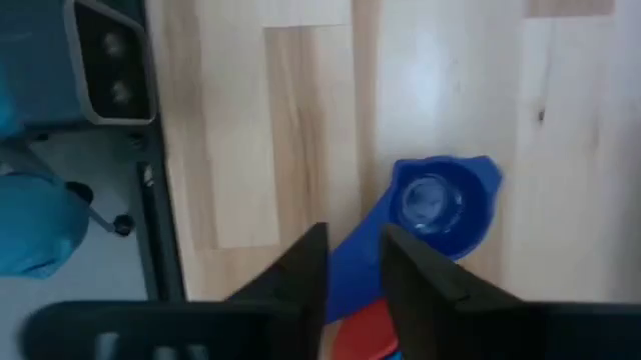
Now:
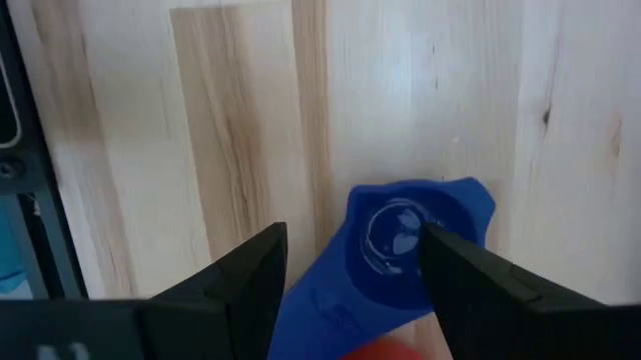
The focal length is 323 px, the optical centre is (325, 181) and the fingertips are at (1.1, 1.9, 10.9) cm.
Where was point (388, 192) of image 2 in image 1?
[423, 164]
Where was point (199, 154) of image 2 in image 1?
[276, 137]
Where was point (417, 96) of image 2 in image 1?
[442, 95]
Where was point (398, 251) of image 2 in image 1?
[429, 215]
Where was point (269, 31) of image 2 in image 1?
[335, 45]
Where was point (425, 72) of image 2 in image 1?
[448, 79]
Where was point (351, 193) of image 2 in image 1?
[394, 166]
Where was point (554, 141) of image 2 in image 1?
[547, 133]
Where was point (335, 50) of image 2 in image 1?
[383, 60]
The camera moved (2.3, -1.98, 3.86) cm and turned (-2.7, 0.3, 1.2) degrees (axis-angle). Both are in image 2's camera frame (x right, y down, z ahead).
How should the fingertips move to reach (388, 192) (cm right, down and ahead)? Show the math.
Same point in image 1: (423, 164)
Lens distortion: small
With the camera's turn undone = (423, 164) rotated by (2.7, -0.3, -1.2) degrees = (421, 147)
Parallax in y = 147 - 192 = -45 px
Pixels from centre = 147 - 181 = -34 px
Depth = (focal length * move down - pixels from centre * move ahead) / parallax = (323 * (-1.98) - (-34) * 3.86) / (-45) = (-639.54 - (-131.24)) / (-45) = -508.3 / (-45) = 11.3 cm
Right of the camera = (x - centre x) * depth / focal length = (388 - 325) * 11.3 / 323 = 2.2 cm
Down from the camera = (y - centre y) * depth / focal length = (192 - 181) * 11.3 / 323 = 0.4 cm
Offset = (right, down, depth) - fingertips = (2.2, 0.4, 11.3) - (1.1, 1.9, 10.9) = (1.1, -1.5, 0.4) cm
Between the fingers? maybe
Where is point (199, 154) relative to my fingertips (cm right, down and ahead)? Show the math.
Same point in image 1: (276, 137)
Lens distortion: small
With the camera's turn undone = (276, 137) rotated by (2.7, -0.3, -1.2) degrees = (273, 122)
Parallax in x = 273 - 199 = 74 px
Pixels from centre = 273 - 325 = -52 px
Depth = (focal length * move right - pixels from centre * move ahead) / parallax = (323 * 2.3 - (-52) * 3.86) / 74 = (742.9 - (-200.72)) / 74 = 943.62 / 74 = 12.8 cm
Right of the camera = (x - centre x) * depth / focal length = (199 - 325) * 12.8 / 323 = -5.0 cm
Down from the camera = (y - centre y) * depth / focal length = (154 - 181) * 12.8 / 323 = -1.1 cm
Offset = (right, down, depth) - fingertips = (-5.0, -1.1, 12.8) - (1.1, 1.9, 10.9) = (-6.1, -3.0, 1.9) cm
Between the fingers? no
